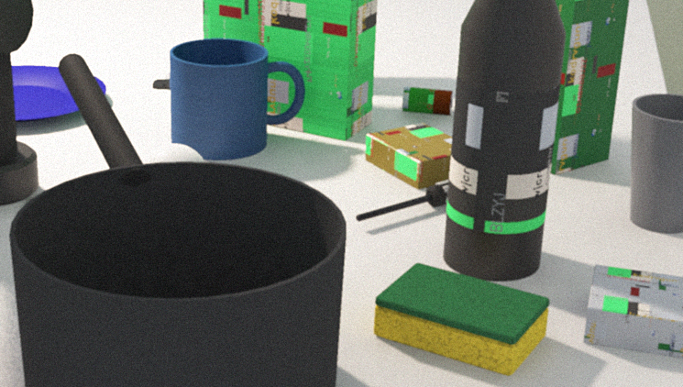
- Hey, which is nearer the camera, the battery @ column 427, row 101 or the pot @ column 175, row 257?
(a) the battery (b) the pot
- b
- What's the z-distance of the box @ column 650, row 313 from the camera?
(a) 1803 mm (b) 849 mm
- b
- is pixel column 4, row 2 more distant from the lens than pixel column 178, row 307
(a) No (b) Yes
- b
- Roughly how far is the battery @ column 427, row 101 from the cup @ column 669, row 160 in the actual scene?
(a) 629 mm (b) 332 mm
- b
- Quick one: depth of the cup @ column 669, row 160?
(a) 1007 mm (b) 2104 mm (c) 4399 mm
- a
- Determine the additional camera distance of pixel column 133, row 255 over pixel column 315, row 375.
(a) 309 mm (b) 118 mm (c) 191 mm (d) 500 mm
- b
- What's the camera depth reading for pixel column 350, row 335?
(a) 862 mm (b) 1336 mm
- a
